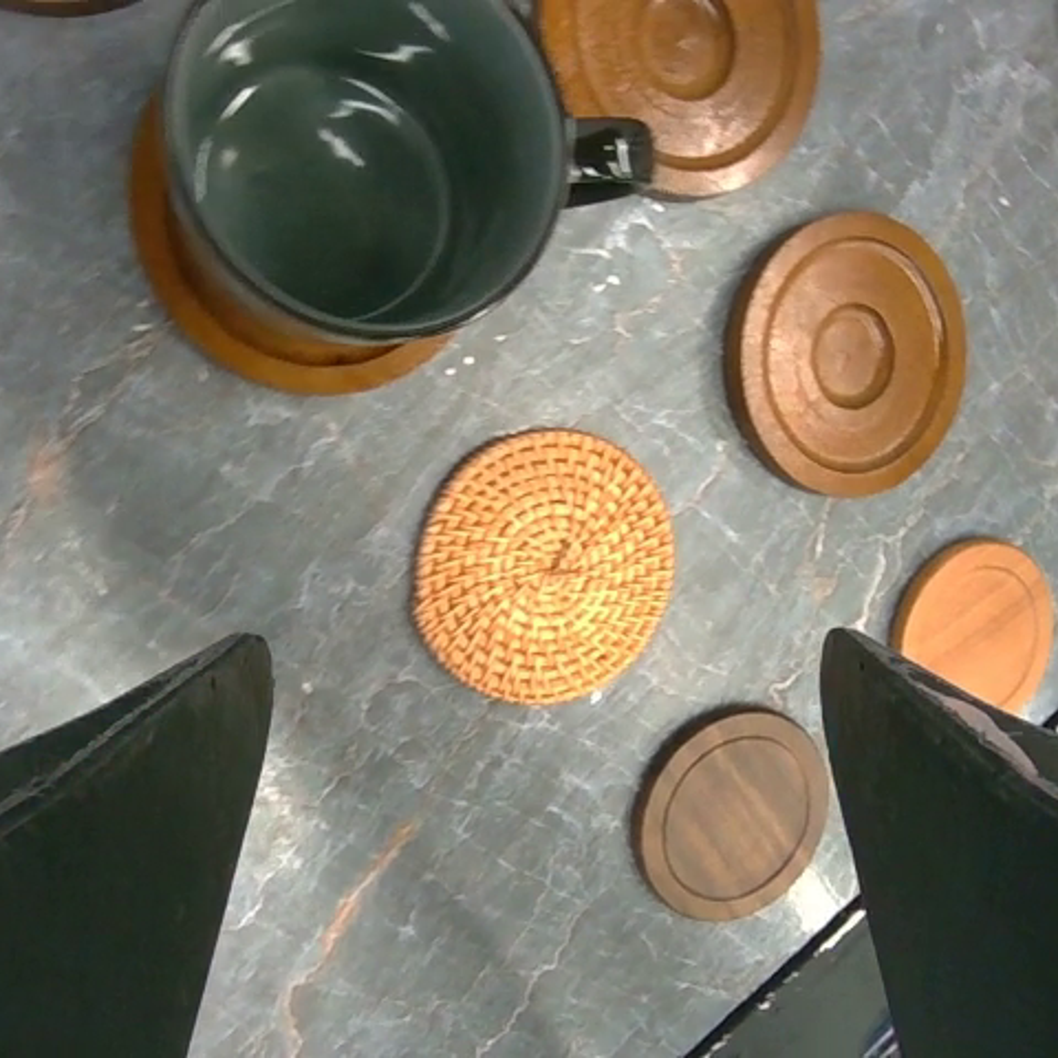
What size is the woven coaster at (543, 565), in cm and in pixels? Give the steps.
Real span ≈ 9.8 cm
Edges: (504, 699), (584, 433)
Span in pixels = √((584 - 504)² + (699 - 433)²) = 278 px
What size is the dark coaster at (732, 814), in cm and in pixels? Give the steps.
Real span ≈ 9.0 cm
Edges: (680, 914), (781, 712)
Span in pixels = √((781 - 680)² + (914 - 712)²) = 226 px
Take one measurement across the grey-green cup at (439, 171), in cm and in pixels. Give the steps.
Real span ≈ 11.8 cm
Edges: (170, 171), (651, 171)
Span in pixels = 651 - 170 = 481 px
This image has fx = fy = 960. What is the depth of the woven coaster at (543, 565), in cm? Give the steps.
Depth = focal length · real span / span in pixels = 960 · 9.8 / 278 = 33.8 cm
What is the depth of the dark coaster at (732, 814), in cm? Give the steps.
Depth = focal length · real span / span in pixels = 960 · 9.0 / 226 = 38.2 cm
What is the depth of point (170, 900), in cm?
10.9
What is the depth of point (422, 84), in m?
0.265
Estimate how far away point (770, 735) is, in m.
0.383
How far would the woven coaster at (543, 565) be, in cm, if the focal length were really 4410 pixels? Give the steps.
Depth = focal length · real span / span in pixels = 4410 · 9.8 / 278 = 155.5 cm
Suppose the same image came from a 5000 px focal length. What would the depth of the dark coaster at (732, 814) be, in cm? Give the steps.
Depth = focal length · real span / span in pixels = 5000 · 9.0 / 226 = 199.1 cm
